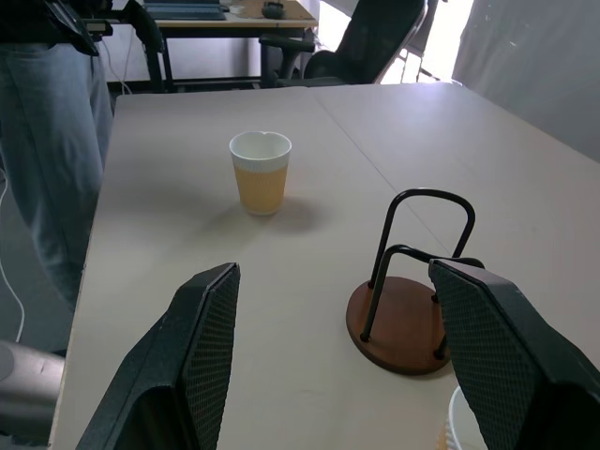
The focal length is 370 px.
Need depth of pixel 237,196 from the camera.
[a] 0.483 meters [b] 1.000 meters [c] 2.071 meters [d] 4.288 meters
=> [a] 0.483 meters
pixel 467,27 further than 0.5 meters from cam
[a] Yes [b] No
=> [a] Yes
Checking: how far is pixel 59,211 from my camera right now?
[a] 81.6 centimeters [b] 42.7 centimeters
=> [a] 81.6 centimeters
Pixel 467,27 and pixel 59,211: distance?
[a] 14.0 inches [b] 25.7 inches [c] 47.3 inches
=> [c] 47.3 inches
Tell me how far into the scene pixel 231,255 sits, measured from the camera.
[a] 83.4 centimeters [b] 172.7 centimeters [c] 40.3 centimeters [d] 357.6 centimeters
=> [c] 40.3 centimeters
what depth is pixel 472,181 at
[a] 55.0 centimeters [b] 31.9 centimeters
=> [a] 55.0 centimeters
